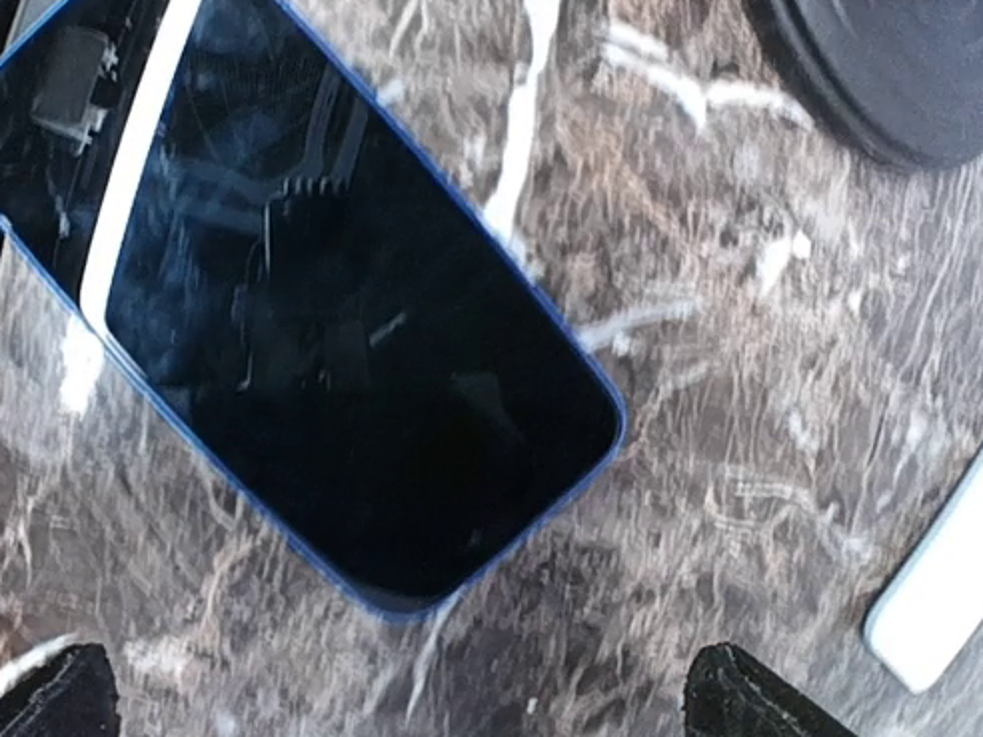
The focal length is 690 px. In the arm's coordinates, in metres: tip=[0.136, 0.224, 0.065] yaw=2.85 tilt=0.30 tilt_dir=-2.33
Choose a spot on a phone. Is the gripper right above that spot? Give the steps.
Phone: pixel (278, 266)
Where the gripper would land: (369, 549)
Offset right in the picture ≈ -0.017 m
Offset up in the picture ≈ 0.060 m
Picture right, in the arm's axes = (cos(yaw), sin(yaw)) = (cos(2.85), sin(2.85)) = (-0.958, 0.287)
Picture up, in the arm's axes = (-sin(yaw), cos(yaw)) = (-0.287, -0.958)
Move = offset right · picture right + offset up · picture up = -0.017 · (-0.958, 0.287) + 0.060 · (-0.287, -0.958) = (-0.001, -0.062) m
Goal = tip + move = (0.136, 0.224) + (-0.001, -0.062) = (0.135, 0.162) m
Distance to move = √((-0.001)² + (-0.062)²) = 0.062 m
Lined up (within 0.02 m)? 0.062 ≥ 0.02, so no
